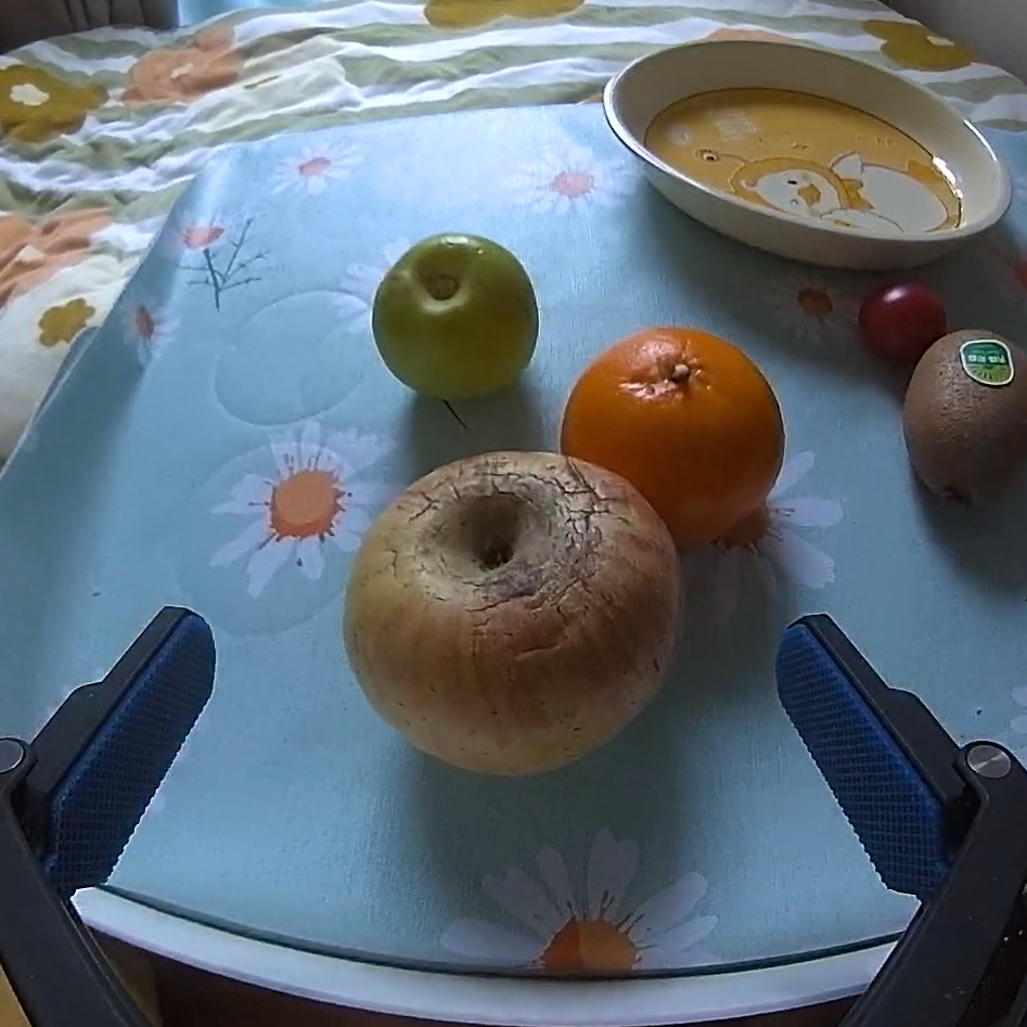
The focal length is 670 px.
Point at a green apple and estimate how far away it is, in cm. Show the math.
Pixel: (456, 312)
Endpoints: (371, 317), (539, 317)
Span in the image = 539 - 371 = 168 px
True span ≈ 5.2 cm
Distance = focal length * true span / span in the image = 670 * 5.2 / 168 = 20.7 cm
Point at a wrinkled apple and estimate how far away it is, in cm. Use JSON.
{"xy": [512, 611], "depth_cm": 11.4}
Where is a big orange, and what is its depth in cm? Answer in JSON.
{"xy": [672, 432], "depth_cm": 15.4}
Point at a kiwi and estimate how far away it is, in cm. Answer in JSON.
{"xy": [976, 415], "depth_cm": 15.8}
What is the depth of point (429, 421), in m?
0.22
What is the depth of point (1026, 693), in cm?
13.6
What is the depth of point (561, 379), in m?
0.23
